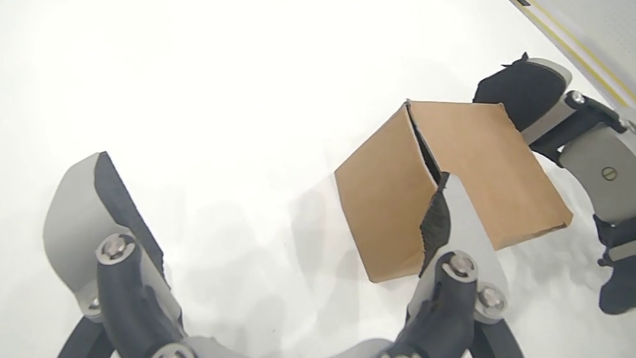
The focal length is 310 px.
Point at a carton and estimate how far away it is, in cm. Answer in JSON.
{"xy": [474, 180], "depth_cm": 14.5}
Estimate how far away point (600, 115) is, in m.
0.172
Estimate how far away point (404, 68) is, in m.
0.318
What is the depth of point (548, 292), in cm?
23.4
